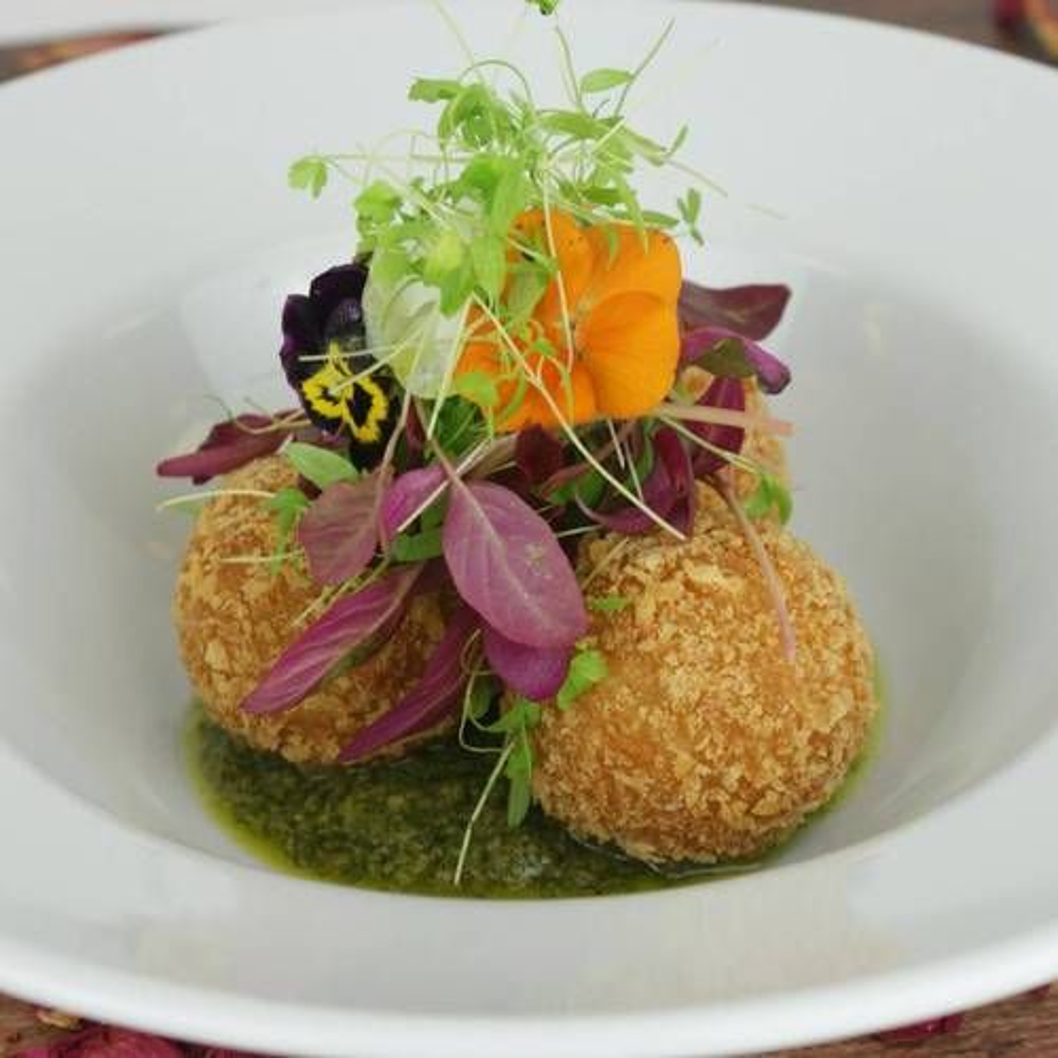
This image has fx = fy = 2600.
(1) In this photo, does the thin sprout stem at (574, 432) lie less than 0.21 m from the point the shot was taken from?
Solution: Nope.
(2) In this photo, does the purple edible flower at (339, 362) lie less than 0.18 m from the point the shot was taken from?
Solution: Nope.
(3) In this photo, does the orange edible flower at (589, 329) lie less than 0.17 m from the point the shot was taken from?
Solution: Nope.
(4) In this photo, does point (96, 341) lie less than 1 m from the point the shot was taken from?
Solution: Yep.
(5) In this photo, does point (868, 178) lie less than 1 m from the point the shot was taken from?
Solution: Yep.
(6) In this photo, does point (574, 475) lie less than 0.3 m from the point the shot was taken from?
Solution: Nope.
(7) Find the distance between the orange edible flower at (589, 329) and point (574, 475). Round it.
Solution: 0.02 m.
